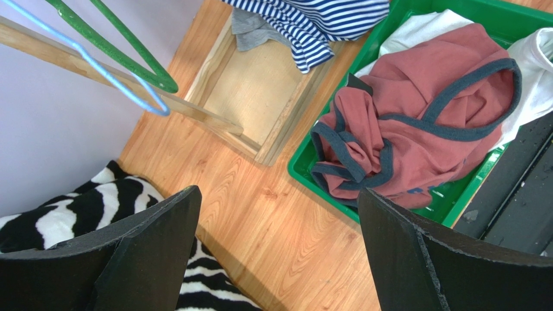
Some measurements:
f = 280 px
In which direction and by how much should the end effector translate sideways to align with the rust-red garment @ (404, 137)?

154mm to the right

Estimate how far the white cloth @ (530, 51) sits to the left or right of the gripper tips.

315mm to the right

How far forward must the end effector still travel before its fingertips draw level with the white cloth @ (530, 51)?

250mm

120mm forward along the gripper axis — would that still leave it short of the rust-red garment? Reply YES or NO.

YES

